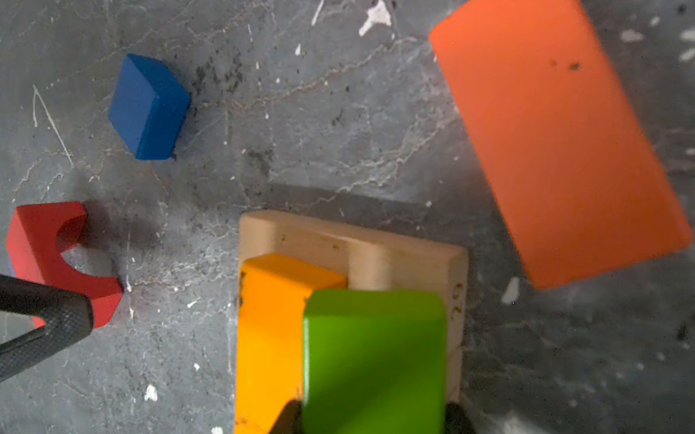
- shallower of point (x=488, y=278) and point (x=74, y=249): Point (x=488, y=278).
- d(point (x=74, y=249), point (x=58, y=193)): 35 mm.
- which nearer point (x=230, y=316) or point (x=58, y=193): Point (x=230, y=316).
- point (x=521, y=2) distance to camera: 77 mm.
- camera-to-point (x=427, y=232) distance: 112 mm.
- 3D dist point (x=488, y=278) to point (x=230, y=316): 108 mm.
